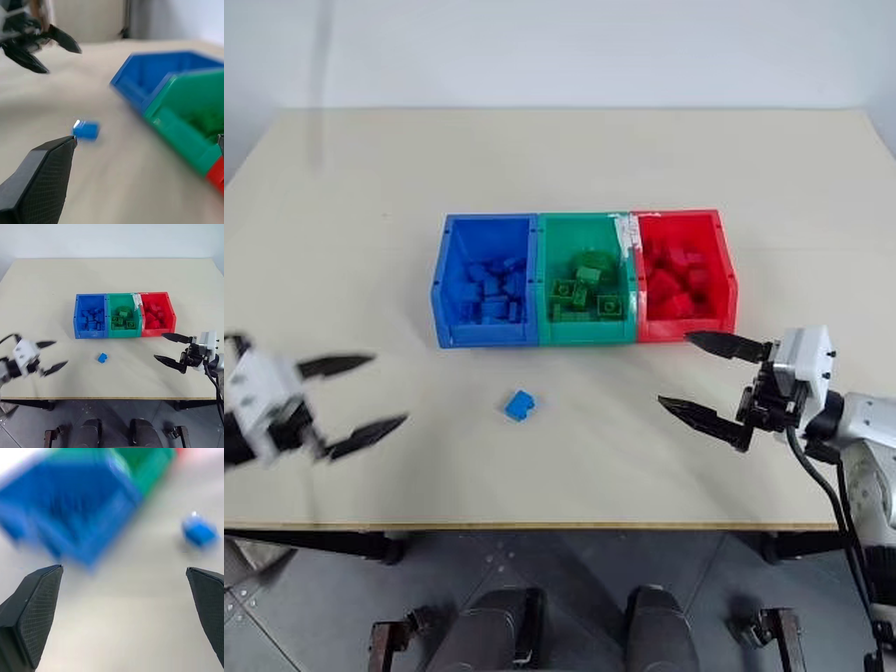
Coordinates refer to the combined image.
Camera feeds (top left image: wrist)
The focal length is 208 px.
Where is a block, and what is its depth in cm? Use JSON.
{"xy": [86, 130], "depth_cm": 26.4}
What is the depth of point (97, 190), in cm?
20.2
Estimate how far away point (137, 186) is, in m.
0.209
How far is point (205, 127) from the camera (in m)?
0.270
